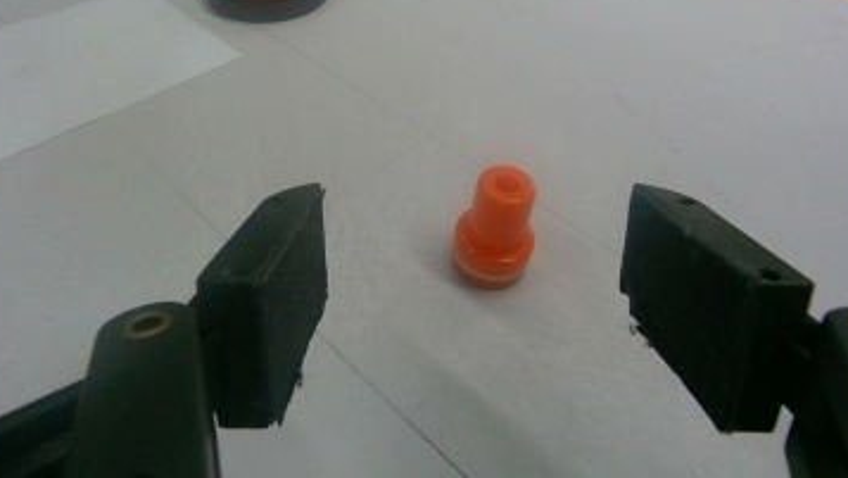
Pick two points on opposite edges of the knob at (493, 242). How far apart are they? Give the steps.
Actual size ≈ 4.1 cm
Opposite edges: (491, 289), (497, 165)
Apparent size = √((497 − 491)² + (289 − 165)²) = 124 px
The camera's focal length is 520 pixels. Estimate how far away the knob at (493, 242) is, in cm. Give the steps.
Distance = focal length × actual size ÷ apparent size = 520 × 4.1 ÷ 124 = 17.2 cm
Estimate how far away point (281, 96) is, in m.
0.236
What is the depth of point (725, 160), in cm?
22.4
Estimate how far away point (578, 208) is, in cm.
19.9
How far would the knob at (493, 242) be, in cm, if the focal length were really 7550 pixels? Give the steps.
Distance = focal length × actual size ÷ apparent size = 7550 × 4.1 ÷ 124 = 249.6 cm
